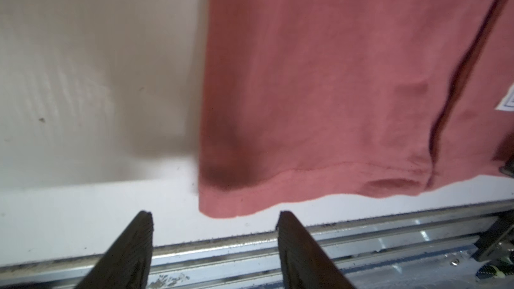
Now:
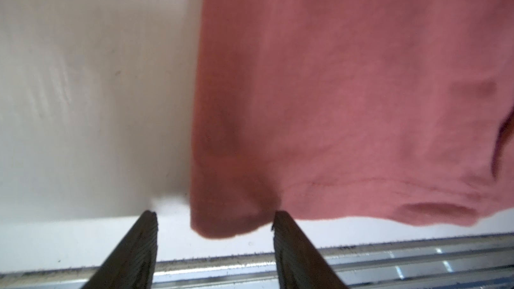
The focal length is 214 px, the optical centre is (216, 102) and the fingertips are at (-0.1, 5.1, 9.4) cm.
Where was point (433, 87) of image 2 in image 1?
[381, 89]
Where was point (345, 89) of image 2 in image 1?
[316, 94]
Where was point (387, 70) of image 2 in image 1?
[345, 78]
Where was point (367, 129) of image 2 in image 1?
[335, 123]
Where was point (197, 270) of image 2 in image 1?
[203, 250]
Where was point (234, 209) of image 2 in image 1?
[233, 193]
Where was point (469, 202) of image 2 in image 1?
[415, 176]
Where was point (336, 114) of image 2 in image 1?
[310, 113]
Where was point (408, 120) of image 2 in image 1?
[365, 115]
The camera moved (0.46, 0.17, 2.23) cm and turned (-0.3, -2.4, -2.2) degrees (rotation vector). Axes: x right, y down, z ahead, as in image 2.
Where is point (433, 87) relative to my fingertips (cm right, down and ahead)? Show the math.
Same point in image 1: (381, 89)
Lens distortion: small
With the camera's turn undone = (381, 89) rotated by (0.3, 2.4, 2.2) degrees = (396, 94)
Disparity in x = 396 − 433 = -37 px
Pixels from centre = 396 − 216 = 180 px
Depth = (focal length × move right − pixels from centre × move ahead) / disparity = (214 × 0.46 − 180 × 2.23) / (-37) = (98.44 − 401.4) / (-37) = -302.96 / (-37) = 8.2 cm
Right of the camera = (x − centre x) × depth / focal length = (433 − 216) × 8.2 / 214 = 8.3 cm
Down from the camera = (y − centre y) × depth / focal length = (87 − 102) × 8.2 / 214 = -0.6 cm
From the fingertips = (right, down, depth) − fingertips = (8.3, -0.6, 8.2) − (-0.1, 5.1, 9.4) = (8.4, -5.7, -1.2) cm
Between the fingers? no
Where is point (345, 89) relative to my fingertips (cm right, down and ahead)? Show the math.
Same point in image 1: (316, 94)
Lens distortion: small
With the camera's turn undone = (316, 94) rotated by (0.3, 2.4, 2.2) degrees = (327, 97)
Disparity in x = 327 − 345 = -18 px
Pixels from centre = 327 − 216 = 111 px
Depth = (focal length × move right − pixels from centre × move ahead) / disparity = (214 × 0.46 − 111 × 2.23) / (-18) = (98.44 − 247.53) / (-18) = -149.09 / (-18) = 8.3 cm
Right of the camera = (x − centre x) × depth / focal length = (345 − 216) × 8.3 / 214 = 5.0 cm
Down from the camera = (y − centre y) × depth / focal length = (89 − 102) × 8.3 / 214 = -0.5 cm
From the fingertips = (right, down, depth) − fingertips = (5.0, -0.5, 8.3) − (-0.1, 5.1, 9.4) = (5.1, -5.6, -1.1) cm
Between the fingers? no
